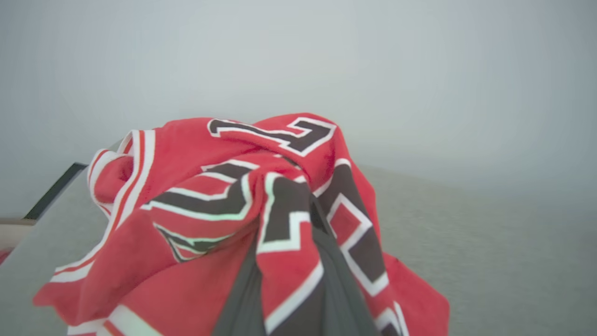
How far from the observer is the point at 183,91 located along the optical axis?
432 mm

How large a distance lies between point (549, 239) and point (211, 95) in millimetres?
565

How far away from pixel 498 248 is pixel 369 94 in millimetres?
267

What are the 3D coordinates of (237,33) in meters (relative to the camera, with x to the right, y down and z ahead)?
(-0.085, -0.188, 0.334)

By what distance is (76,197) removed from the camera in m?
0.253

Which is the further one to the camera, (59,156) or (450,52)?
(59,156)

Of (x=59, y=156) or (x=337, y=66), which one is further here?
(x=59, y=156)

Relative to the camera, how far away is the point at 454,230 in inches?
11.12

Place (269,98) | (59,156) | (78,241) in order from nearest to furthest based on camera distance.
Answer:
(78,241)
(269,98)
(59,156)

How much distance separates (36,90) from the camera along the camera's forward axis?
491mm

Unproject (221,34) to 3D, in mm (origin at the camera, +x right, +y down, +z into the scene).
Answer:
(-111, -190, 341)

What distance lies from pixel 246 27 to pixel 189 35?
95 millimetres

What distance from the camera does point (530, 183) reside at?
0.429 m

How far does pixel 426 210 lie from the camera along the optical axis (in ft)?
0.977

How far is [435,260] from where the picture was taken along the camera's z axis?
0.250m

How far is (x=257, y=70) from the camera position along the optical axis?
1.222 feet

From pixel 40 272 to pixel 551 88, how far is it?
0.632 meters
